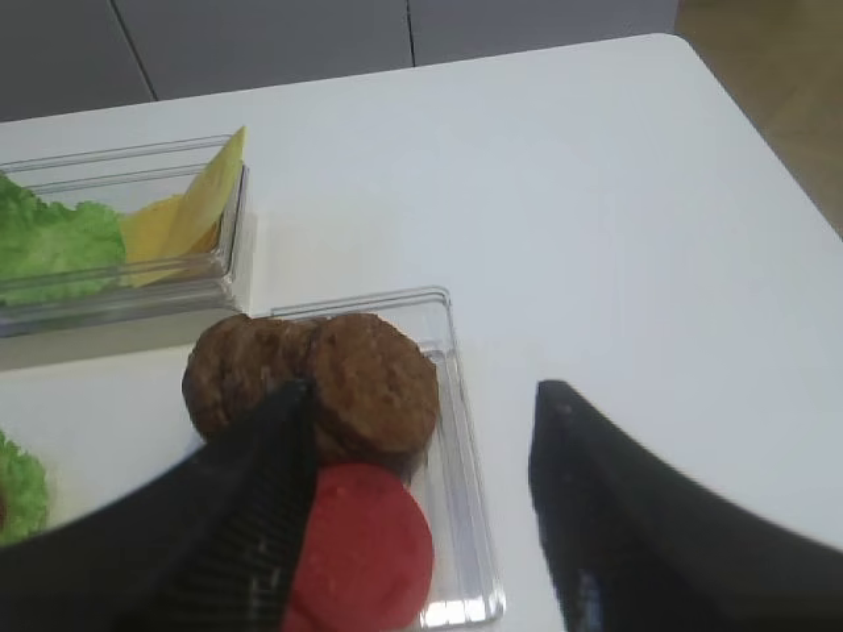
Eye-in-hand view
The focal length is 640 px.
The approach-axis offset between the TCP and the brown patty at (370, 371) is 22.4 cm.
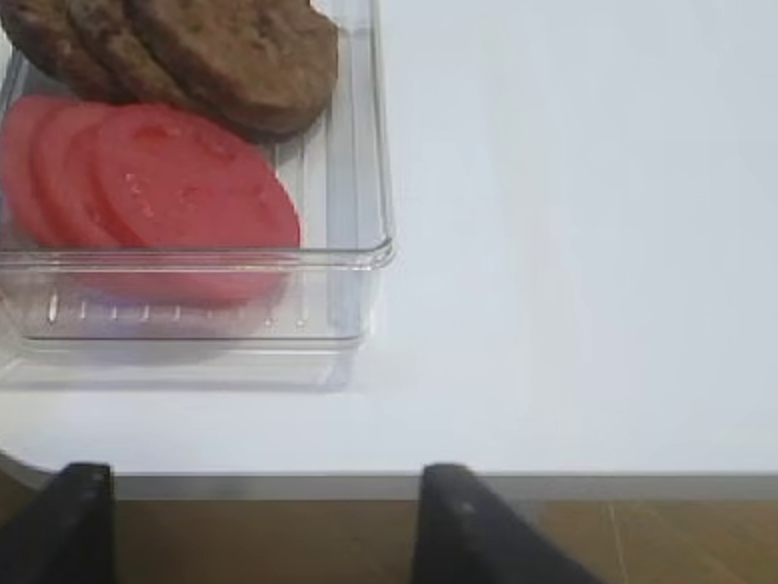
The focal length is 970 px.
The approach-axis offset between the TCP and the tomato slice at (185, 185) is 22.8 cm.
